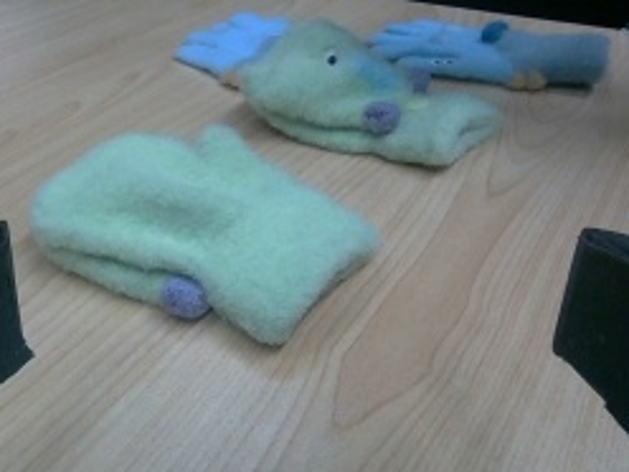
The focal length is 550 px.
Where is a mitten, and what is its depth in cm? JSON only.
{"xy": [171, 219], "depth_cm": 19.2}
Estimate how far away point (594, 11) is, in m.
0.435
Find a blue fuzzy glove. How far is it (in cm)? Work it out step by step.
Pixel: (518, 59)
Endpoints: (374, 36), (605, 68)
Size in pixels = sqrt((605 - 374)^2 + (68 - 36)^2) = 233 px
Physical size ≈ 13.3 cm
Depth = focal length * physical size / size in pixels = 550 * 13.3 / 233 = 31.4 cm
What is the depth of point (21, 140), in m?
0.283
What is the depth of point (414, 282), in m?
0.185
